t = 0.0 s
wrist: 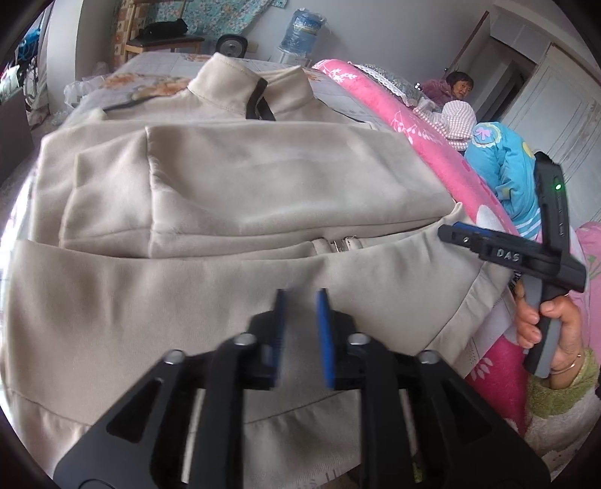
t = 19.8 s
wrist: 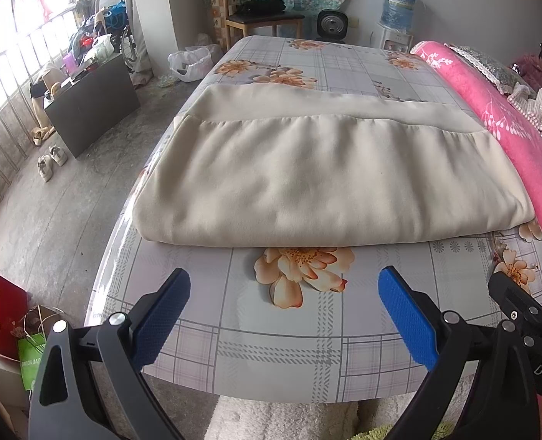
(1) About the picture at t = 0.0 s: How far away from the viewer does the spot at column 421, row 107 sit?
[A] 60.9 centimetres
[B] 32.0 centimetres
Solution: [A] 60.9 centimetres
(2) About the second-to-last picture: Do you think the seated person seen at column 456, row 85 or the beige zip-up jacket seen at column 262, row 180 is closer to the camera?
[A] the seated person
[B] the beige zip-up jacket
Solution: [B] the beige zip-up jacket
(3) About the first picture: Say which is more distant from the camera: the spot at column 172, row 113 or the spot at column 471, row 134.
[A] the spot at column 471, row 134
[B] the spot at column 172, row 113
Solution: [A] the spot at column 471, row 134
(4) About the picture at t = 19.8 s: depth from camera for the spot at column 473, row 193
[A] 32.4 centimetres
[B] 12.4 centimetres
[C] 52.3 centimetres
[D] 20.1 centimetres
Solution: [D] 20.1 centimetres
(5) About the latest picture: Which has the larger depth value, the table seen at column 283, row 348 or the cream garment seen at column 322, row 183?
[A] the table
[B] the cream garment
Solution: [B] the cream garment
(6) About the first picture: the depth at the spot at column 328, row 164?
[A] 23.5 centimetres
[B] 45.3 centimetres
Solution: [A] 23.5 centimetres
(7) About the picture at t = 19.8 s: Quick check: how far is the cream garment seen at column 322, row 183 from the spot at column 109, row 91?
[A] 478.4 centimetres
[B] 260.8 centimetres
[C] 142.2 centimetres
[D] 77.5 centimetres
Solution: [C] 142.2 centimetres
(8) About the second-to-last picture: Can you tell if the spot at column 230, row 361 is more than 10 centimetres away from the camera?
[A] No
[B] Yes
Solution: [A] No
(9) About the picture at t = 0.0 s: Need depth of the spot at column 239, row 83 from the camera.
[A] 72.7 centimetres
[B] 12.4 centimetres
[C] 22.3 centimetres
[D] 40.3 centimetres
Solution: [C] 22.3 centimetres
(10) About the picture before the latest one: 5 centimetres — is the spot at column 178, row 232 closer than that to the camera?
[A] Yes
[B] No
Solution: [B] No
